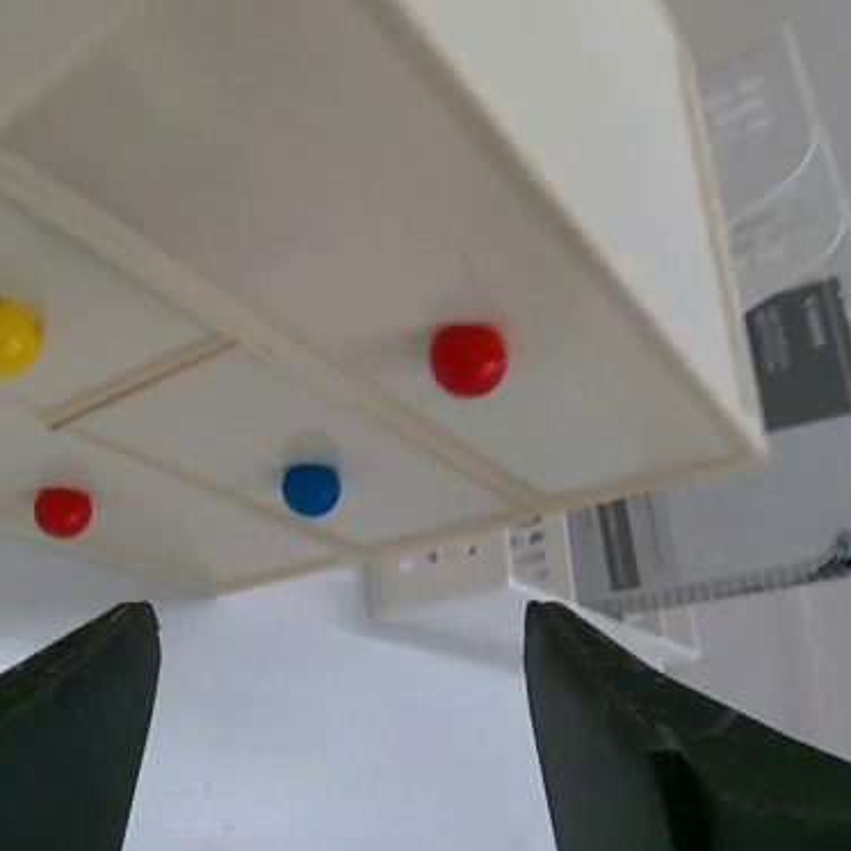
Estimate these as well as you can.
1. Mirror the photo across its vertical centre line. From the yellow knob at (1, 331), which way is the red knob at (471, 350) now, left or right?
left
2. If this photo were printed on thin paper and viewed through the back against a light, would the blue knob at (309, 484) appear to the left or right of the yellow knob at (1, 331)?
left
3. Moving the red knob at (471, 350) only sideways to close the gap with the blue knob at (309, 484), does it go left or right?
left
